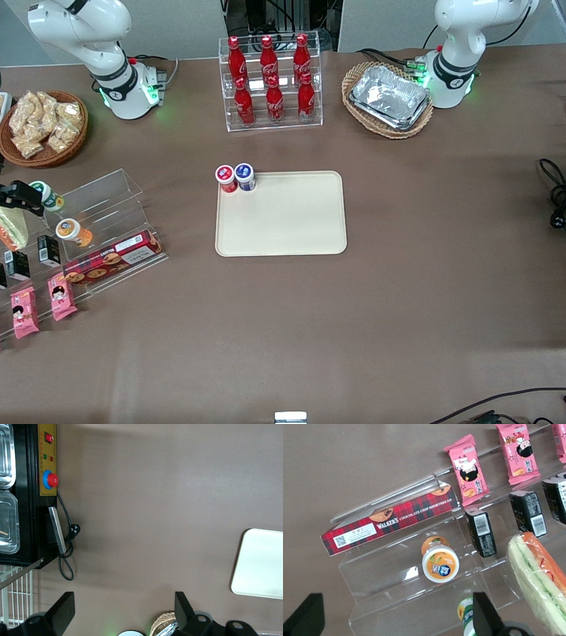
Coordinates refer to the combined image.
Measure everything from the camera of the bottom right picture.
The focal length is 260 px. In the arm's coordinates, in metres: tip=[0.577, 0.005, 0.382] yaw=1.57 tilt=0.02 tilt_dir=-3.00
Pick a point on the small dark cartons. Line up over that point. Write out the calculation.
Small dark cartons: pixel (529, 513)
Where the gripper would land: (412, 521)
Offset right in the picture ~ 0.187 m
Offset up in the picture ~ 0.013 m
Picture right, in the arm's axes = (cos(yaw), sin(yaw)) = (cos(1.57), sin(1.57)) = (0.001, 1.000)
Picture up, in the arm's axes = (-sin(yaw), cos(yaw)) = (-1.000, 0.001)
Move = offset right * picture right + offset up * picture up = 0.187 * (0.001, 1.000) + 0.013 * (-1.000, 0.001) = (-0.013, 0.187) m
Target = tip + move = (0.577, 0.005) + (-0.013, 0.187) = (0.564, 0.192) m
Length of the move = sqrt((-0.013)**2 + 0.187**2) = 0.187 m
Lined up before the move (within 0.02 m)? 0.187 >= 0.02, so no
